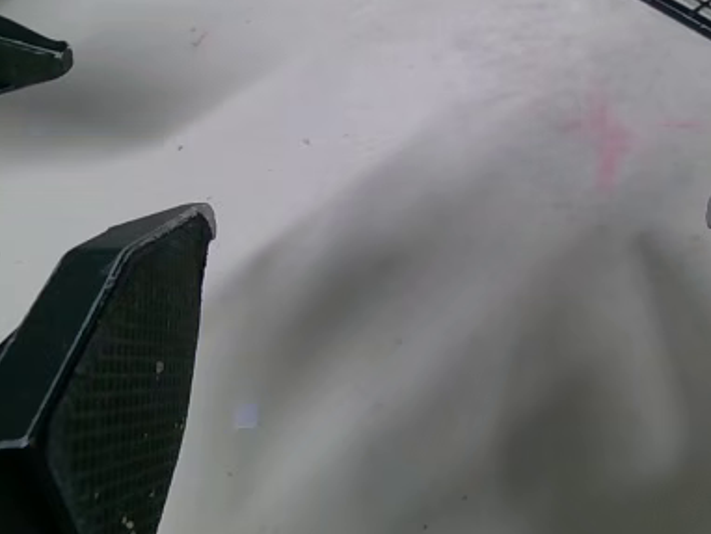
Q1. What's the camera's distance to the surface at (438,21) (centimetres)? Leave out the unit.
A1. 18.2

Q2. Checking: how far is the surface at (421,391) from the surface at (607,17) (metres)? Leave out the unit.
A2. 0.106

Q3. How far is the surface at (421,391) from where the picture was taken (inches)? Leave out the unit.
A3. 5.1

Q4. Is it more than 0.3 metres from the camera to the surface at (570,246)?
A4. No.

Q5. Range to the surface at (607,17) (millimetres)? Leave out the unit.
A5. 173

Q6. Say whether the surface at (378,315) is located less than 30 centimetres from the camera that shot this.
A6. Yes.

